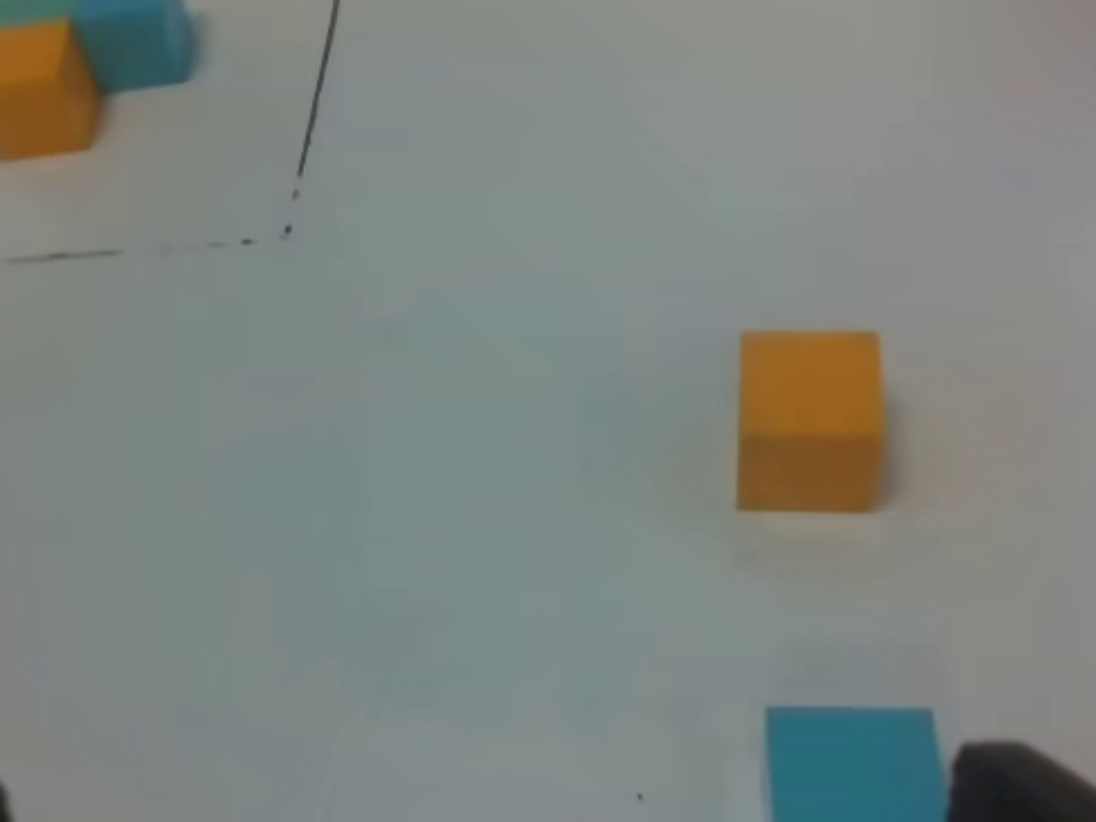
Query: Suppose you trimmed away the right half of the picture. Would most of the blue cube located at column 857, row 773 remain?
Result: no
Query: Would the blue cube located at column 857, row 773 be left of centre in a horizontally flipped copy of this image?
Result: yes
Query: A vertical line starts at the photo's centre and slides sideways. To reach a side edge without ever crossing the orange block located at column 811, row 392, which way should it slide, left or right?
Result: left
